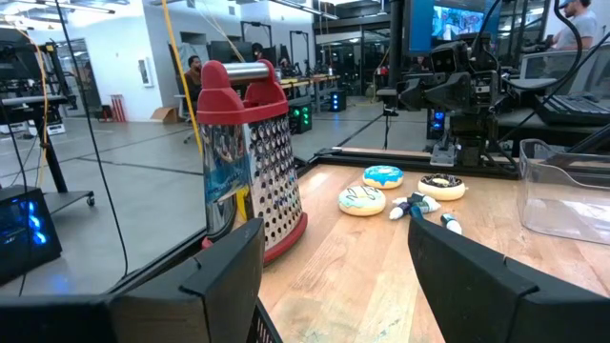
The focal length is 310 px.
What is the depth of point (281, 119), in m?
0.410
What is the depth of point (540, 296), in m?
0.056
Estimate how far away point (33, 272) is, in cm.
186.2
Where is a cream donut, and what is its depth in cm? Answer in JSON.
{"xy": [360, 198], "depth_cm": 53.7}
